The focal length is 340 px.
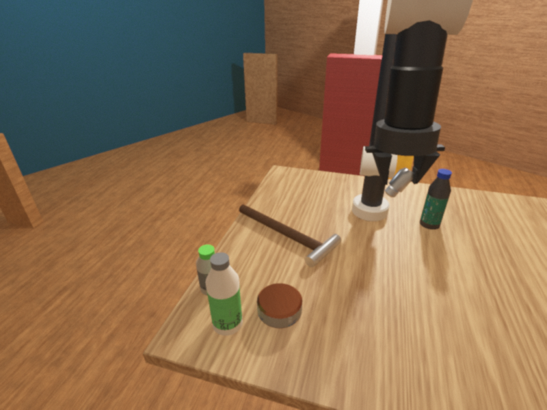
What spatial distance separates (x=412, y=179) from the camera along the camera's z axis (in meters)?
0.47

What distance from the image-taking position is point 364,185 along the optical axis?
874 millimetres

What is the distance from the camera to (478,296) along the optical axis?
669mm

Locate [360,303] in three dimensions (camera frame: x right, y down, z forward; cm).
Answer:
(17.0, 19.3, 65.5)

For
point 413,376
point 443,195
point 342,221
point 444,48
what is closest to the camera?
point 444,48

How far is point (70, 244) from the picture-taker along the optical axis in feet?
6.92

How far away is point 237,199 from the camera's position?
2551mm

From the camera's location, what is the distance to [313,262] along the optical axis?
2.395ft

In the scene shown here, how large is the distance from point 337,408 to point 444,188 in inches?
21.82

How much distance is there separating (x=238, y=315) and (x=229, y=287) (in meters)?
0.08

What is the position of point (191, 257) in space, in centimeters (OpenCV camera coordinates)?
(-48.5, 31.5, 199.4)

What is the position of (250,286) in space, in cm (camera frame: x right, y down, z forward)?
(-4.7, 16.9, 69.6)

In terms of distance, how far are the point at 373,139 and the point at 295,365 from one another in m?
0.54

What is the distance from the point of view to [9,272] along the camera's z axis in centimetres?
190.0

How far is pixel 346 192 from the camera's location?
1.02m

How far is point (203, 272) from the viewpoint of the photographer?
0.64m

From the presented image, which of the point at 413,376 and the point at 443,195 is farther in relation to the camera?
the point at 443,195

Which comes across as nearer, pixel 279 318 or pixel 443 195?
pixel 279 318

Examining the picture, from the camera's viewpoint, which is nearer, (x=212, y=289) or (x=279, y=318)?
(x=212, y=289)

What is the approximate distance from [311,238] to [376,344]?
0.28m

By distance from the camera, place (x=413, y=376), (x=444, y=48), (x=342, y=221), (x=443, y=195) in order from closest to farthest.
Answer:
(x=444, y=48) < (x=413, y=376) < (x=443, y=195) < (x=342, y=221)

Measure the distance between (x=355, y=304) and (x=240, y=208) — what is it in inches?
15.94

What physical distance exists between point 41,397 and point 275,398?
1287mm
